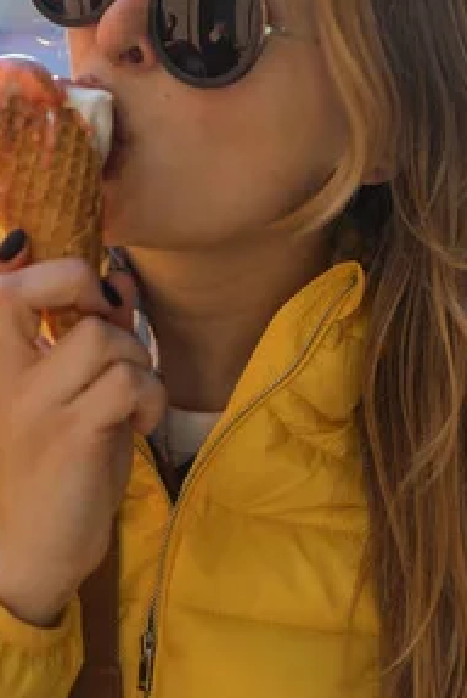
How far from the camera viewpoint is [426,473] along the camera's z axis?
1.85m

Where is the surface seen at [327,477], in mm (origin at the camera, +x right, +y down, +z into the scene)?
(95, 130, 1825)

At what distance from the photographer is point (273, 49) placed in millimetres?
1747

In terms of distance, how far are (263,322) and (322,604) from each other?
32cm

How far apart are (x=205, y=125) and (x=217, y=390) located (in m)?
0.33

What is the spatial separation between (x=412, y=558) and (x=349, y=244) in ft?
1.26

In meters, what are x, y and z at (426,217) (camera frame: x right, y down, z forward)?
(0.21, -0.14, 1.92)

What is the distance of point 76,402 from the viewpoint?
158 centimetres

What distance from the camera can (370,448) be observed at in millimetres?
1852

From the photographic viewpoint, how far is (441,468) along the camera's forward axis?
183 cm

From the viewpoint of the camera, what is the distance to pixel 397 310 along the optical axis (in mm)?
1925

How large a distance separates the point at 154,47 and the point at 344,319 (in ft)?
1.16

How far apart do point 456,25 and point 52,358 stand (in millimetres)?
612

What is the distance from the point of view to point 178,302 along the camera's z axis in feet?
6.22

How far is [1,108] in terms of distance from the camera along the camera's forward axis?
1.66 metres

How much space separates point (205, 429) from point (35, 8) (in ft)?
1.56

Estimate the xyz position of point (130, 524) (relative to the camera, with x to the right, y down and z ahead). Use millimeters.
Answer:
(-102, 173, 1785)

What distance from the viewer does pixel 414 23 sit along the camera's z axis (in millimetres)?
1857
